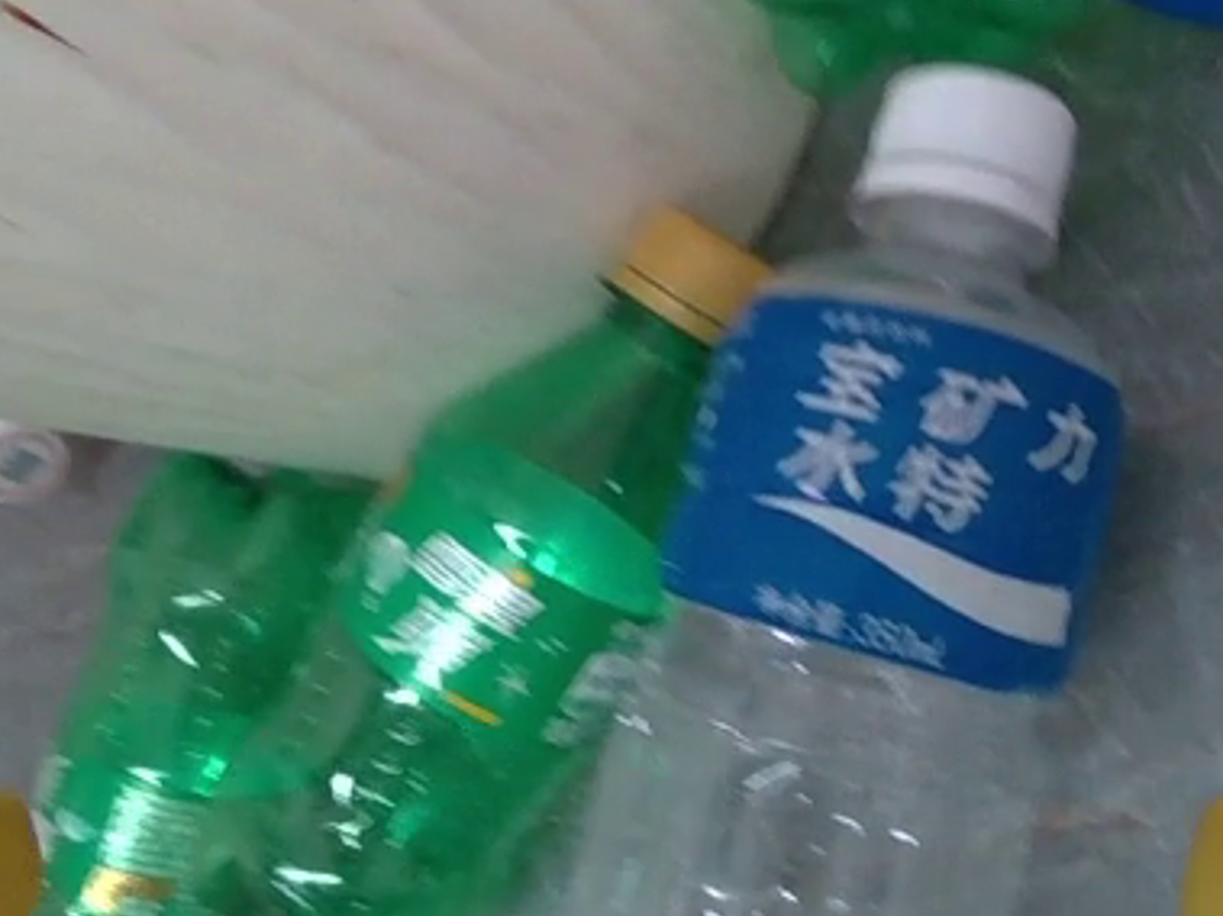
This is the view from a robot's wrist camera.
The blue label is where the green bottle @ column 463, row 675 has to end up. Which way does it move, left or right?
Right.
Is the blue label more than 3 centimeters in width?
Yes.
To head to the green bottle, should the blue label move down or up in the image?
Down.
